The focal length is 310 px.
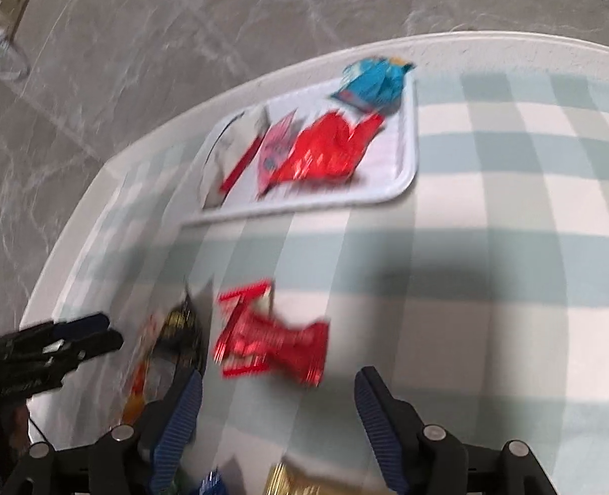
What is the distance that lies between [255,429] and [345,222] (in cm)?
17.0

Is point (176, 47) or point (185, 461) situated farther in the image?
point (176, 47)

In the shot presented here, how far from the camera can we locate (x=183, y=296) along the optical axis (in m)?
0.289

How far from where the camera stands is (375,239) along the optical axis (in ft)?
0.730

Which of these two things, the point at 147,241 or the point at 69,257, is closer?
the point at 147,241

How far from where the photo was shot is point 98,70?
14.45 inches

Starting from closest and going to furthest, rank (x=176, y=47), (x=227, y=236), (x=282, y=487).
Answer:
(x=282, y=487) < (x=227, y=236) < (x=176, y=47)

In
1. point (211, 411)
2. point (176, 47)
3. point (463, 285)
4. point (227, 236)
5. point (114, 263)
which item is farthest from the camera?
point (114, 263)

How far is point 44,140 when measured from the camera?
466 mm

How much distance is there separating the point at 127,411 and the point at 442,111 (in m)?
0.419

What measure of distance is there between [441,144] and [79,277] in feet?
1.990

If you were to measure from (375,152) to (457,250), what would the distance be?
126 mm

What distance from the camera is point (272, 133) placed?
1.047 feet

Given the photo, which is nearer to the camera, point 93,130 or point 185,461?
point 185,461

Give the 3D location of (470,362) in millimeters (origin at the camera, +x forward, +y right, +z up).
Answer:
(148, 96, -61)

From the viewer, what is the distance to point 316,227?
0.839 ft

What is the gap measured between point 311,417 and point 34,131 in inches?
29.47

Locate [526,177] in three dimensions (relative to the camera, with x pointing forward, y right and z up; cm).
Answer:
(18.9, 17.2, 6.1)

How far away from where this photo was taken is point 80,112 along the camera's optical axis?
1.512 ft

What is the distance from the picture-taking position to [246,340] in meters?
0.188

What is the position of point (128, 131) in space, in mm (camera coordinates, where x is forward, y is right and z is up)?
(509, -339, 244)

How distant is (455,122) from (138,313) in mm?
391

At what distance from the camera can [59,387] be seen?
0.146m
